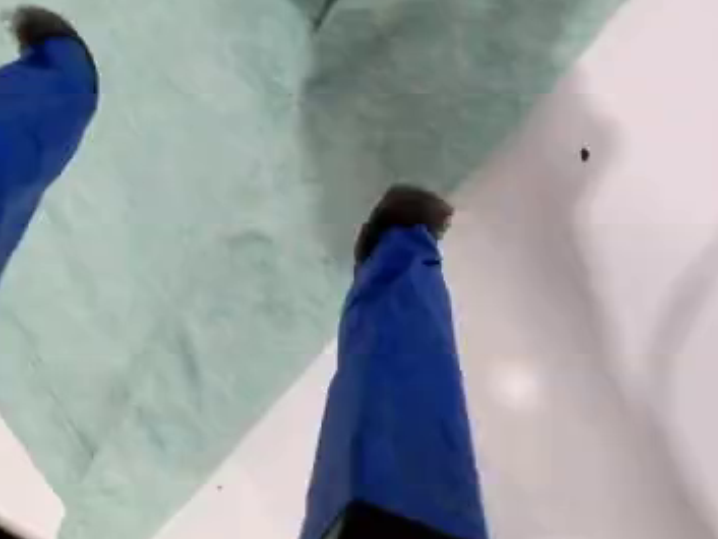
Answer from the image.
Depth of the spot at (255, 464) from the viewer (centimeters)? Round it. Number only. 28
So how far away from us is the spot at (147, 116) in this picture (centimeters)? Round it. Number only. 26
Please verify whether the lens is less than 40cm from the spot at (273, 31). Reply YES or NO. YES
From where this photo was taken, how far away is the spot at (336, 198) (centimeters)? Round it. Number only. 24
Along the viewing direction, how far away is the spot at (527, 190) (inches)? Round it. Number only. 9
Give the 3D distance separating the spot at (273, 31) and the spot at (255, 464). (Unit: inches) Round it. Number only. 5
